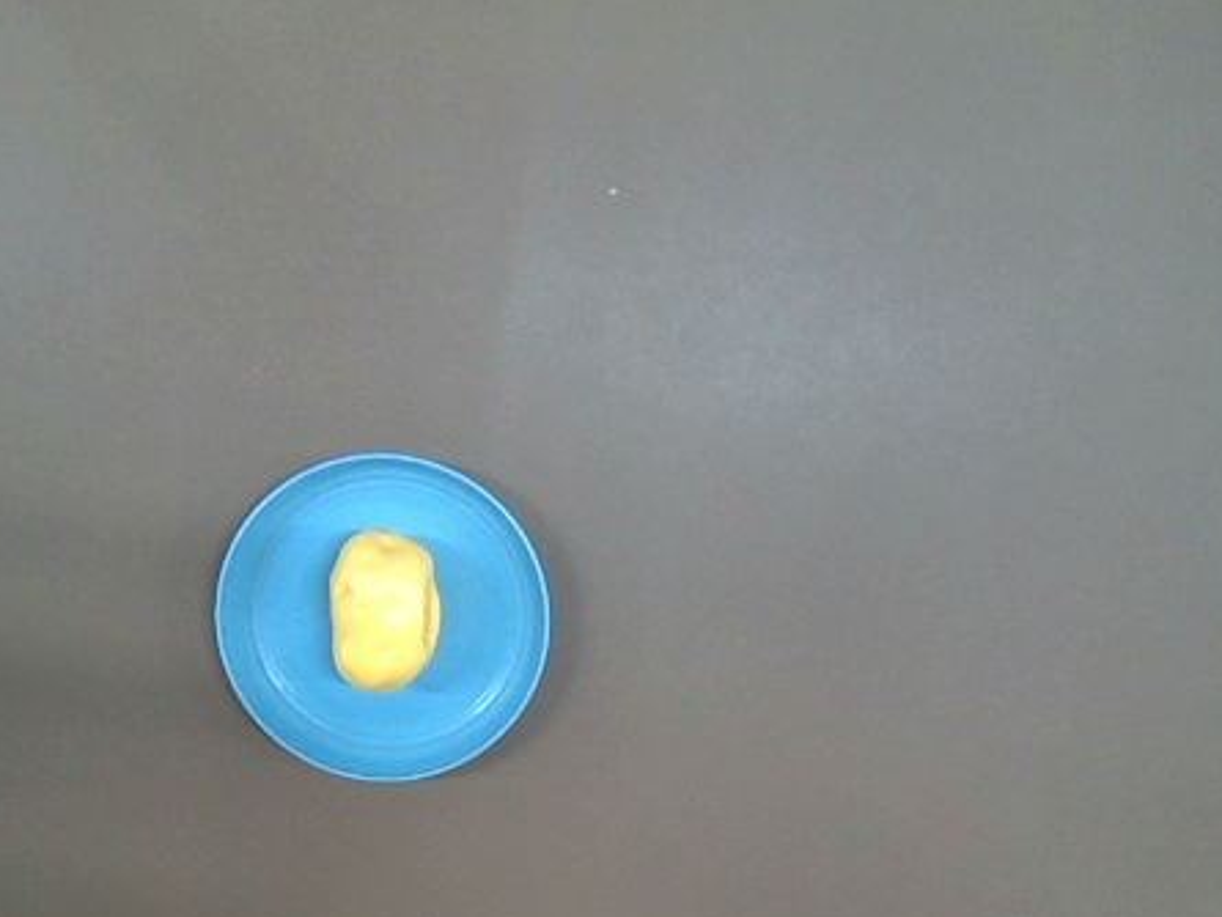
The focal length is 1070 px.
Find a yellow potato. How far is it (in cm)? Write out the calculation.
Pixel: (380, 583)
Edge pixels: (384, 534), (384, 690)
Apparent size = 690 - 534 = 156 px
True size ≈ 9.0 cm
Distance from the camera = focal length · true size / apparent size = 1070 · 9.0 / 156 = 61.7 cm
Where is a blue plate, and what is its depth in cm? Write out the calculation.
Pixel: (424, 728)
Edge pixels: (218, 617), (547, 617)
Apparent size = 547 - 218 = 329 px
True size ≈ 19.8 cm
Distance from the camera = focal length · true size / apparent size = 1070 · 19.8 / 329 = 64.4 cm
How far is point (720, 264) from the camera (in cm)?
62.4
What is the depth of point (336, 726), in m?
0.660
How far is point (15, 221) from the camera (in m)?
0.618
